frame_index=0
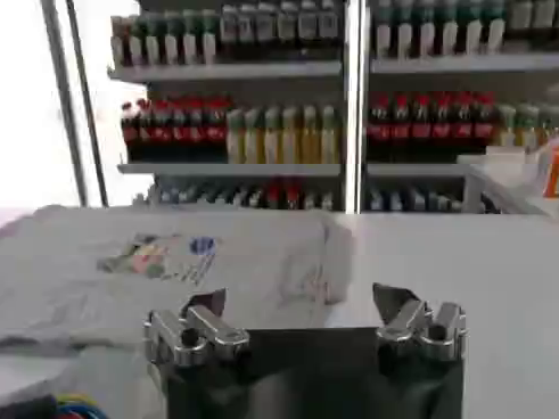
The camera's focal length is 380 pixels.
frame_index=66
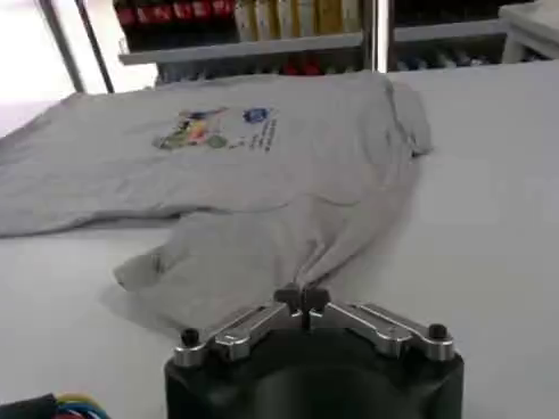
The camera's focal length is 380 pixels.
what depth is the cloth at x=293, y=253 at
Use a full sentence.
In camera coordinates, the cloth at x=293, y=253 has a depth of 27 cm.
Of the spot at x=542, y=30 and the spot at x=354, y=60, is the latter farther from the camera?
yep
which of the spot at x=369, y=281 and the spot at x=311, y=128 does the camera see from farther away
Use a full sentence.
Between the spot at x=369, y=281 and the spot at x=311, y=128, the more distant from the lens is the spot at x=311, y=128.
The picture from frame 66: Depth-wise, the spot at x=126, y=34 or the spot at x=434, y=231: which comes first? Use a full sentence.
Of the spot at x=434, y=231 and the spot at x=126, y=34, the one nearer the lens is the spot at x=434, y=231.
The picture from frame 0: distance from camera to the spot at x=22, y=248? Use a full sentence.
Seen from the camera, the spot at x=22, y=248 lies at a depth of 53 cm.
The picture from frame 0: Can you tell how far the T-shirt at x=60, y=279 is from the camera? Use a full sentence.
The T-shirt at x=60, y=279 lies at roughly 45 cm from the camera.
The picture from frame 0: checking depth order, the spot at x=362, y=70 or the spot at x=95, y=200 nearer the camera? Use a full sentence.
Of the spot at x=362, y=70 and the spot at x=95, y=200, the camera is closer to the spot at x=362, y=70.
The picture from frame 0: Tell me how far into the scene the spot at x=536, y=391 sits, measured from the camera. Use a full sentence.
The camera sees the spot at x=536, y=391 at a depth of 27 cm.
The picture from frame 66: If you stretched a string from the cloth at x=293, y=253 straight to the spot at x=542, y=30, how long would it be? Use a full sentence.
The 3D distance between the cloth at x=293, y=253 and the spot at x=542, y=30 comes to 90 cm.
